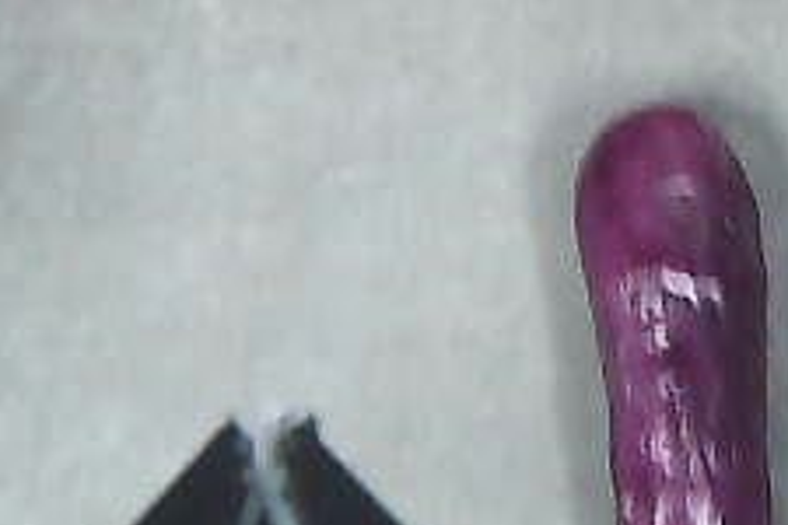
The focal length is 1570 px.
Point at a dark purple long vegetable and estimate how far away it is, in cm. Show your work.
Location: (663, 197)
Edge pixels: (612, 448), (765, 431)
Size in pixels = √((765 - 612)² + (448 - 431)²) = 154 px
Real size ≈ 3.5 cm
Depth = focal length · real size / size in pixels = 1570 · 3.5 / 154 = 35.7 cm
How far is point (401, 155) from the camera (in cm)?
45.2
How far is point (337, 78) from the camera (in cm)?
46.7
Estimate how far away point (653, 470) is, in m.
0.363
